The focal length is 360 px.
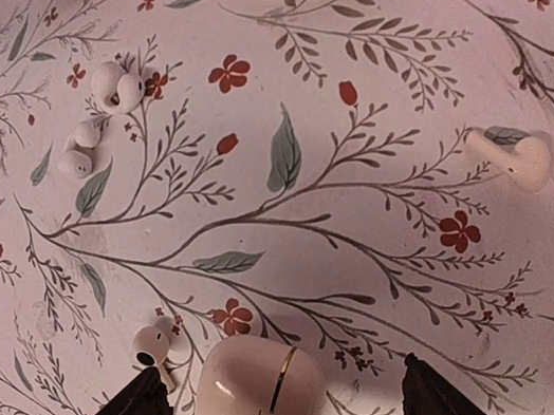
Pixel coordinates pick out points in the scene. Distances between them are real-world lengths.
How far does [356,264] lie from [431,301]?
1.17 inches

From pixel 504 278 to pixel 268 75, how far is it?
0.114 meters

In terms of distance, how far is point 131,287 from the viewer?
0.481 feet

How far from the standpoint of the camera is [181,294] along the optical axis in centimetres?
13.9

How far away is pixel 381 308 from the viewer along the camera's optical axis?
0.387ft

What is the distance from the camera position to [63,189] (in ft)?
0.528

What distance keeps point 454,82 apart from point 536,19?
1.94 inches

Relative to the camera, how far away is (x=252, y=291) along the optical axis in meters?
0.131

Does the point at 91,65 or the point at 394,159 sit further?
the point at 91,65

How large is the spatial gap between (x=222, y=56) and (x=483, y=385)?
0.536 ft

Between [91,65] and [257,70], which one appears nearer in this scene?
[257,70]

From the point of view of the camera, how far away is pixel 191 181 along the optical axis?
0.458ft

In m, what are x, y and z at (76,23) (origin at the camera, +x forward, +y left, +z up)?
(0.166, 0.115, 0.105)

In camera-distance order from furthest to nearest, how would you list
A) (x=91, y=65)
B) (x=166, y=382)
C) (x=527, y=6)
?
(x=91, y=65) > (x=166, y=382) > (x=527, y=6)

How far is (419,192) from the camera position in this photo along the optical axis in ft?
0.380

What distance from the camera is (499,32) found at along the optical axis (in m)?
0.107

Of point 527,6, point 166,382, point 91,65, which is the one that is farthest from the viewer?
point 91,65

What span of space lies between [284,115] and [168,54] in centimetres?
6.3

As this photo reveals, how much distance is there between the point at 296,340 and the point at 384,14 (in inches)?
5.00

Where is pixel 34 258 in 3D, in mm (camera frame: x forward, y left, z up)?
(167, 134, -28)

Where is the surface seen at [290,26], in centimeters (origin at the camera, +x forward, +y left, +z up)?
(13.0, -0.5, 7.1)

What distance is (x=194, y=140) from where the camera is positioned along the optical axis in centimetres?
14.0

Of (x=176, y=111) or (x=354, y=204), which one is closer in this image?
(x=354, y=204)
